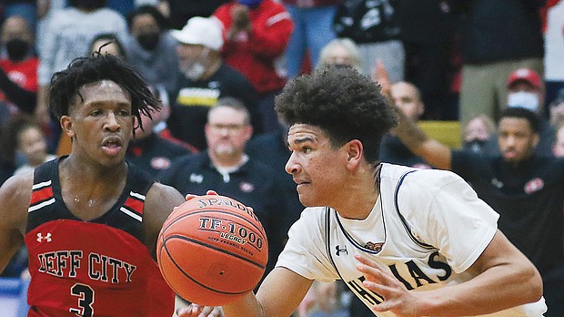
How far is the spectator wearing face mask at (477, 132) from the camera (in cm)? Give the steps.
Edges: (480, 115), (480, 152)
Real size ≈ 28.5 cm
Size in the image = 152 - 115 = 37 px
Focal length ≈ 2140 px
Distance from the camera = focal length · real size / size in the image = 2140 · 28.5 / 37 = 1648.4 cm
